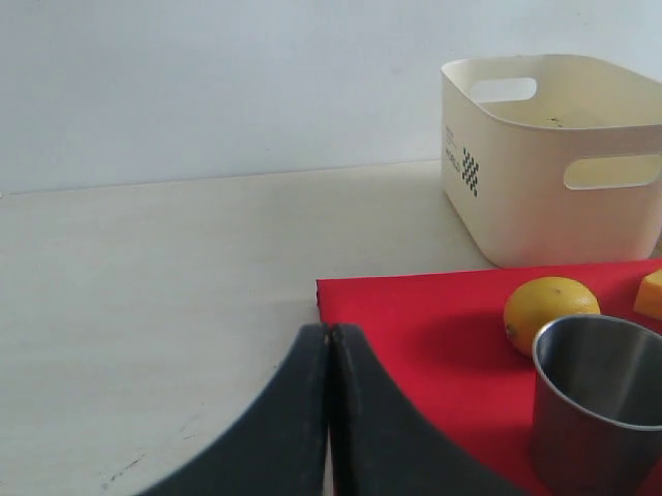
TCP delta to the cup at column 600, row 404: 0.16 m to the right, 0.13 m down, 0.14 m forward.
